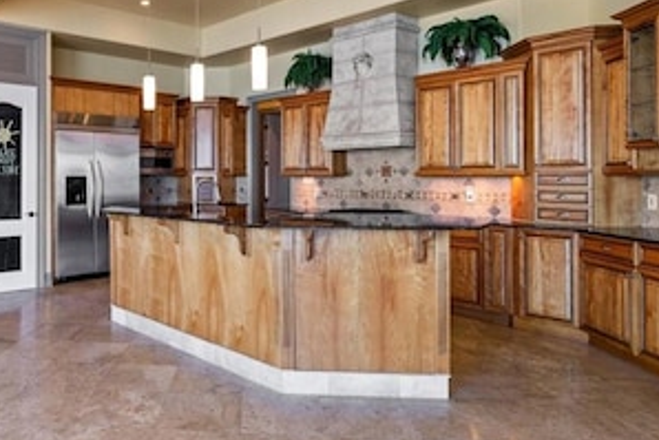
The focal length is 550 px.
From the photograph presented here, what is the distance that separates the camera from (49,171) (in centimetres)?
568

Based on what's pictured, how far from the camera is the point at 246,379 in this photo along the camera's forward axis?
12.1 ft

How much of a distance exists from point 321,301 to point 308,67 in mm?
3950

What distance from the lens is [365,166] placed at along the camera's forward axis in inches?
263

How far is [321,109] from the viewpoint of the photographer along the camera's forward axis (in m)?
6.75

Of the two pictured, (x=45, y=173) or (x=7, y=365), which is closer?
(x=7, y=365)

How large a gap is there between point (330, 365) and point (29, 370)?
77.3 inches

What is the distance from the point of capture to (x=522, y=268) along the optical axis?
5387 mm

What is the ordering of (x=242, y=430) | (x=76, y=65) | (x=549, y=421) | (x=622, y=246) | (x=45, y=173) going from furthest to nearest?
(x=76, y=65)
(x=45, y=173)
(x=622, y=246)
(x=549, y=421)
(x=242, y=430)

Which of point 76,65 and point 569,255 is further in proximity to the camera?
point 76,65

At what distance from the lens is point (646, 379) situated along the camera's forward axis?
14.2ft

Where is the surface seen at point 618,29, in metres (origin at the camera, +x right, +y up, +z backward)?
(2.14, 1.55, -4.96)

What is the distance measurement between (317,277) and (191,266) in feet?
3.41

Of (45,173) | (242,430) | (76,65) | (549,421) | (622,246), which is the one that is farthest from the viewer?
(76,65)

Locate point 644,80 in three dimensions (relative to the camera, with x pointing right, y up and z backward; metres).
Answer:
(2.15, 1.06, -4.66)

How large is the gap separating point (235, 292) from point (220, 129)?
447 cm

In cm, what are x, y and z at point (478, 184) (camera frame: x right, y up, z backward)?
(133, 39, -598)

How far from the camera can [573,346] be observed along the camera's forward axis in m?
5.00

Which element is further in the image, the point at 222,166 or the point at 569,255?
the point at 222,166

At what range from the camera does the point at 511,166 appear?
18.0 ft

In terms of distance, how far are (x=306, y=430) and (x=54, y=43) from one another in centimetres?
563

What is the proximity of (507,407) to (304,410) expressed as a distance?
3.76 feet

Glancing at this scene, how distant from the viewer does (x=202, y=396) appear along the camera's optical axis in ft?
10.9
